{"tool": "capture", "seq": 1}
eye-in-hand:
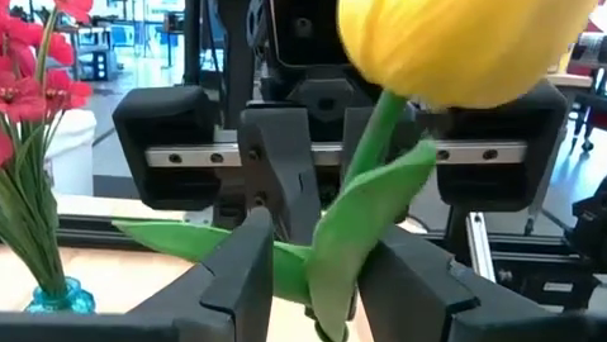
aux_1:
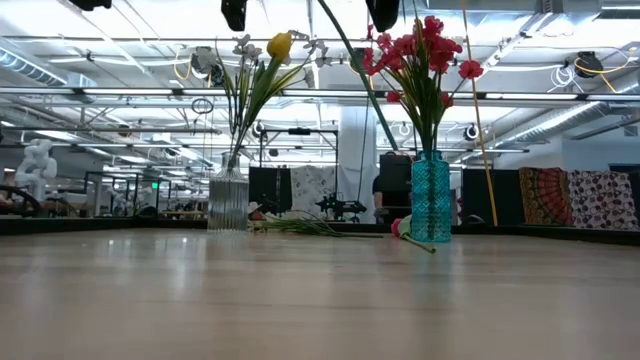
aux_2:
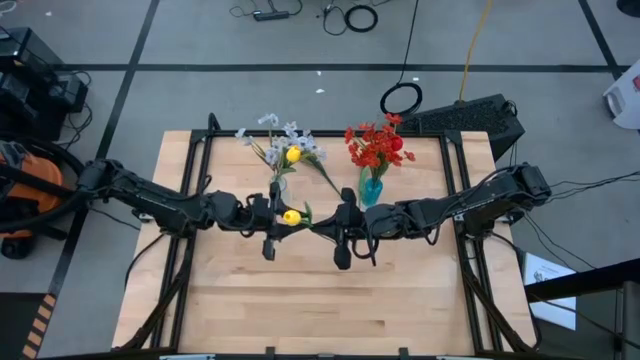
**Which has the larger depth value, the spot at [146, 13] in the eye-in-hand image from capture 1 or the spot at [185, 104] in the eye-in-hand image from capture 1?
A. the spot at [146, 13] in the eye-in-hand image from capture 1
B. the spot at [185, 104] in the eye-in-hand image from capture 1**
A

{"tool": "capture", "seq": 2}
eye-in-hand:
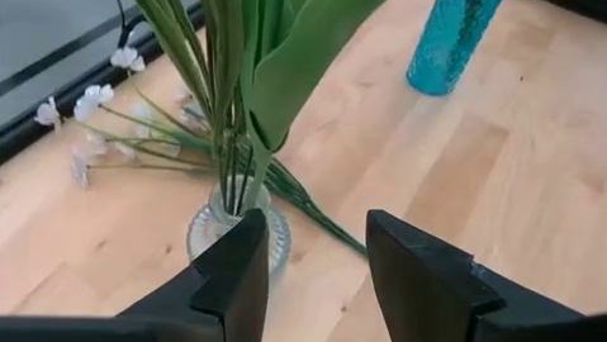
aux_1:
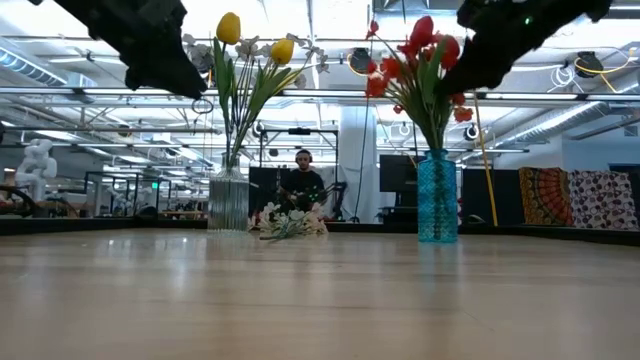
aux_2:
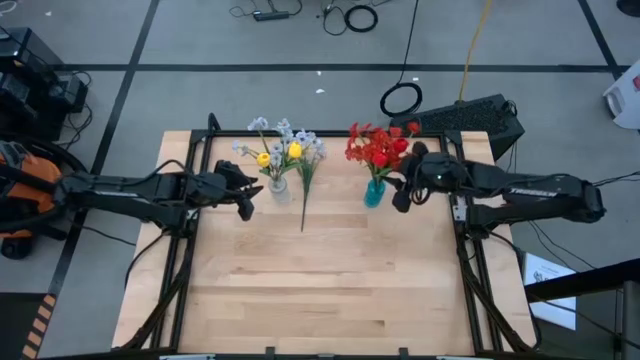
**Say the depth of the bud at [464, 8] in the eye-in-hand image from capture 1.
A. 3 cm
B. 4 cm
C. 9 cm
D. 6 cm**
D

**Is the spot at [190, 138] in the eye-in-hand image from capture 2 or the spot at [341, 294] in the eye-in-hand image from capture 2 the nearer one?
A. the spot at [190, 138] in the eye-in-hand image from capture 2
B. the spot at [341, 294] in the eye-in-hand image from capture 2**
B

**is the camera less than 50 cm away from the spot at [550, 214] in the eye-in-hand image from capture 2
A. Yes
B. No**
A

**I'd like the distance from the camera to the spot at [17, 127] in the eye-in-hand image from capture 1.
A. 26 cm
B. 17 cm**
A

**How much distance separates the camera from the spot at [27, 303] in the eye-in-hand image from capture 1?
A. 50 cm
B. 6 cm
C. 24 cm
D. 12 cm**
A

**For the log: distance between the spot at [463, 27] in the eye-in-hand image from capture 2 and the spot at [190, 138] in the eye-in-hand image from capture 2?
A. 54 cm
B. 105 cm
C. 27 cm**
C

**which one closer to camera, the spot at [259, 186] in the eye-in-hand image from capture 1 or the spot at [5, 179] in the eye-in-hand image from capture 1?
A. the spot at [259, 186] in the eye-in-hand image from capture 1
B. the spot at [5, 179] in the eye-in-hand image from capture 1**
A

